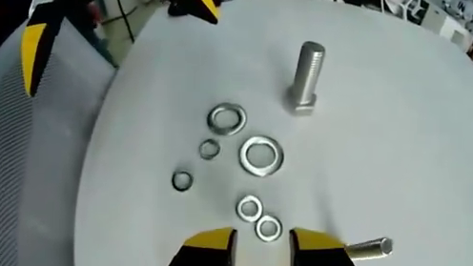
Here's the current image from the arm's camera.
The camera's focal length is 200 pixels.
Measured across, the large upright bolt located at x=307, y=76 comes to 1.9 centimetres.
